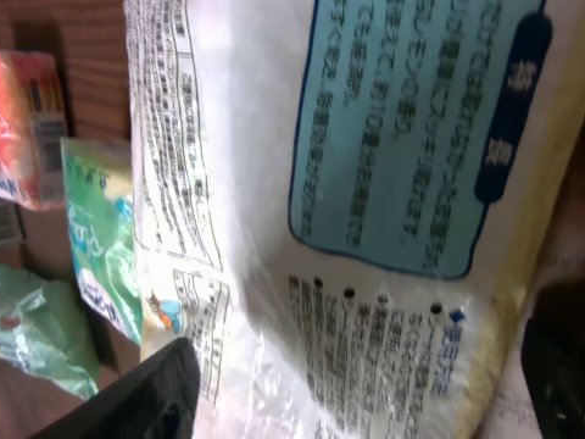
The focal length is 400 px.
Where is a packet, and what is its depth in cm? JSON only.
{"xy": [99, 183], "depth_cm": 13.8}
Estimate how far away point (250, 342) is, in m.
0.098
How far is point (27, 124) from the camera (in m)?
0.181
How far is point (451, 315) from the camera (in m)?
0.068
